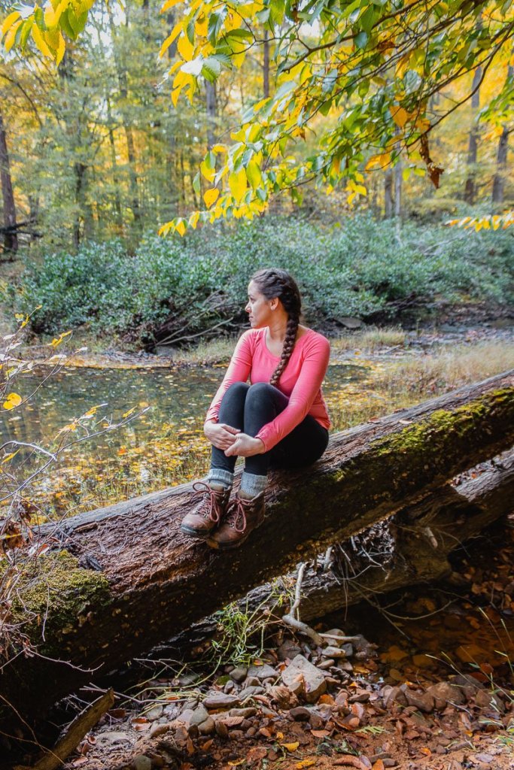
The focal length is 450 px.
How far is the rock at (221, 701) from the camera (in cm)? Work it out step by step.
Edge pixels: (202, 702), (240, 699)
Actual span ≈ 18.8 cm
Apparent span = sqrt((240 - 202)^2 + (702 - 699)^2) = 38 px
Distance = focal length * actual span / apparent span = 450 * 18.8 / 38 = 222.6 cm
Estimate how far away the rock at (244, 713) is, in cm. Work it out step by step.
Edge pixels: (228, 714), (257, 711)
Actual span ≈ 14.0 cm
Apparent span = sqrt((257 - 228)^2 + (714 - 711)^2) = 29 px
Distance = focal length * actual span / apparent span = 450 * 14.0 / 29 = 217.2 cm
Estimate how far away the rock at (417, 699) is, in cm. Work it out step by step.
Edge pixels: (401, 690), (434, 701)
Actual span ≈ 17.8 cm
Apparent span = sqrt((434 - 401)^2 + (701 - 690)^2) = 35 px
Distance = focal length * actual span / apparent span = 450 * 17.8 / 35 = 228.9 cm
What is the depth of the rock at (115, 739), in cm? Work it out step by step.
Edge pixels: (96, 740), (128, 737)
Actual span ≈ 14.3 cm
Apparent span = sqrt((128 - 96)^2 + (740 - 737)^2) = 32 px
Distance = focal length * actual span / apparent span = 450 * 14.3 / 32 = 201.1 cm
